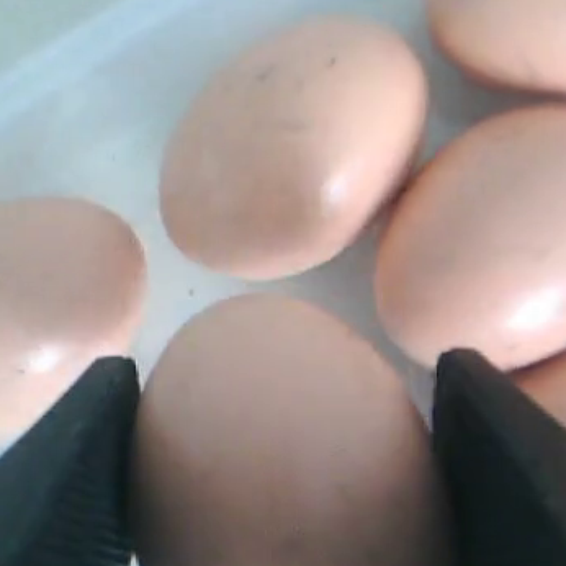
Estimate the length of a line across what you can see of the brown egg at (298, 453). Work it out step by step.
True span ≈ 3.7 cm
Opposite edges: (133, 453), (431, 453)
Apparent span = 431 - 133 = 298 px
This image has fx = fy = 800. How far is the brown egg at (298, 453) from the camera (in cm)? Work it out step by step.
Depth = focal length · true span / apparent span = 800 · 3.7 / 298 = 9.9 cm
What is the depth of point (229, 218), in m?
0.143
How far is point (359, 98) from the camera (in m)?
0.146
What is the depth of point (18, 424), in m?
0.147
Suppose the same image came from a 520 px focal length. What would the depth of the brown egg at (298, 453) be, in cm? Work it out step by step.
Depth = focal length · true span / apparent span = 520 · 3.7 / 298 = 6.5 cm
